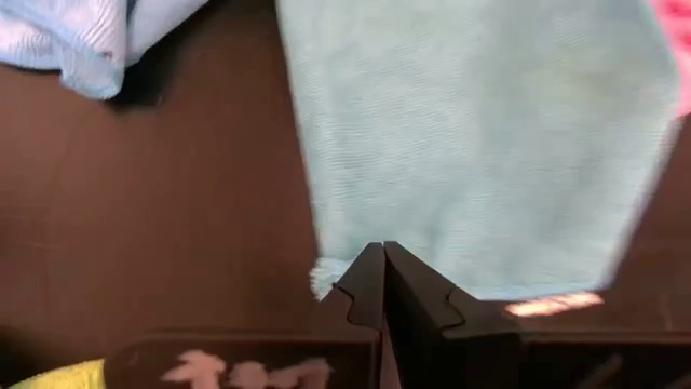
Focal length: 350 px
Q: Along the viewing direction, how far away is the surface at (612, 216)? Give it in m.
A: Depth: 0.150 meters.
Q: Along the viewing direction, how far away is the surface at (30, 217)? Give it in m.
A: Depth: 0.172 meters.
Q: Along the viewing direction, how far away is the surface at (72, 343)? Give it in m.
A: Depth: 0.162 meters.
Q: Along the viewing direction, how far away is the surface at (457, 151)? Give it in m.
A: Depth: 0.156 meters.
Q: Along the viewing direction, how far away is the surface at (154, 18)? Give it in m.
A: Depth: 0.171 meters.
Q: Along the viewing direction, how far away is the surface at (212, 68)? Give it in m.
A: Depth: 0.180 meters.
